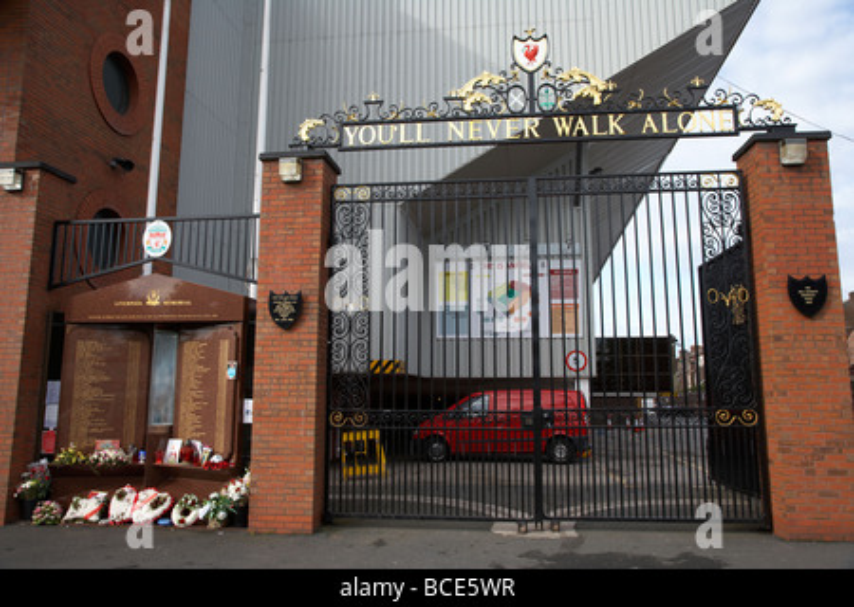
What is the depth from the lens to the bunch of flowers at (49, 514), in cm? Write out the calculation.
Edge pixels: (32, 513), (63, 513)
True size parallel to the image plane ≈ 35.4 cm
Size in the image = 63 - 32 = 31 px
Focal length ≈ 580 px
Depth = focal length · true size / size in the image = 580 · 35.4 / 31 = 662.3 cm
